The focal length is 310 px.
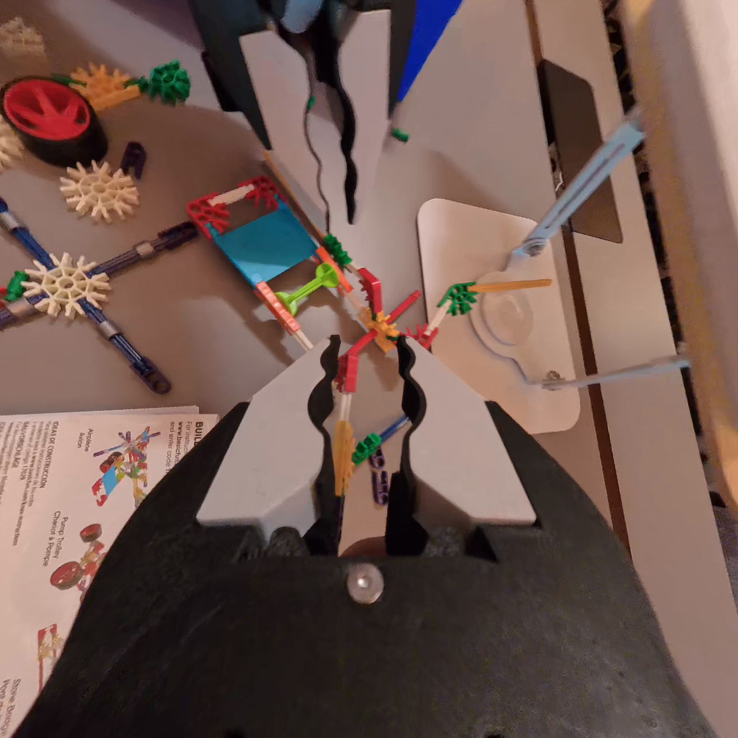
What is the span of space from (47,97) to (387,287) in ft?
0.790

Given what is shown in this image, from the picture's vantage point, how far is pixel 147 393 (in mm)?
187

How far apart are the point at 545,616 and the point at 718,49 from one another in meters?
0.218

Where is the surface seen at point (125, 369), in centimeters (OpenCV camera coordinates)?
(-14.6, 0.0, 18.5)

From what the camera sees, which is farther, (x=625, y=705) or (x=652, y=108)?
(x=652, y=108)

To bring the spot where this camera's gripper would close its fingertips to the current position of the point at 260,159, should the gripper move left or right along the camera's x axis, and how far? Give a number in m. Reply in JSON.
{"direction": "left", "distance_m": 0.085}

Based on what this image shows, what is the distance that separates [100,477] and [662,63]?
0.342 meters

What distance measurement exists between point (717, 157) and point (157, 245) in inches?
11.11

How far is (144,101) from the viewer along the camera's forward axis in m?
0.217

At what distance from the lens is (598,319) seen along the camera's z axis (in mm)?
354

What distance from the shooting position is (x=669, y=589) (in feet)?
1.032

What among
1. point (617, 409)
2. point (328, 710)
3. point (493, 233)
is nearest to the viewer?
point (328, 710)

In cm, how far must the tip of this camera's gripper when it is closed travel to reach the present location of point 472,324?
16.3

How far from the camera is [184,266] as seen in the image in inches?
8.17

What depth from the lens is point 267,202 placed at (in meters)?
0.226

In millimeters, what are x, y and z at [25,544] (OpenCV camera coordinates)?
(-159, 81, 143)

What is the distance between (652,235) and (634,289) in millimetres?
1741

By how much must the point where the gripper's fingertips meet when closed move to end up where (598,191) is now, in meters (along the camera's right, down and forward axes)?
(0.298, -0.216, 0.250)

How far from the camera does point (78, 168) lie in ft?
0.624

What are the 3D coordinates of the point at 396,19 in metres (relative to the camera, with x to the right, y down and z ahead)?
(0.012, -0.156, 0.138)

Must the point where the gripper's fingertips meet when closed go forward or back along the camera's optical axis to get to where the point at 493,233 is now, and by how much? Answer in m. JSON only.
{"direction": "forward", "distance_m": 0.162}

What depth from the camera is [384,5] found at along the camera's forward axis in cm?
13.4

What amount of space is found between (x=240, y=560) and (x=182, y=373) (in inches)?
6.77

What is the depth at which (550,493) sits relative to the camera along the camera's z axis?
0.068 metres

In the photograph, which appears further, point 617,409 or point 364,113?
point 617,409

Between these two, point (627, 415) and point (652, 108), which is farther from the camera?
point (627, 415)

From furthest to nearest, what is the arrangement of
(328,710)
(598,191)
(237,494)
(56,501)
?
(598,191) > (56,501) > (237,494) > (328,710)
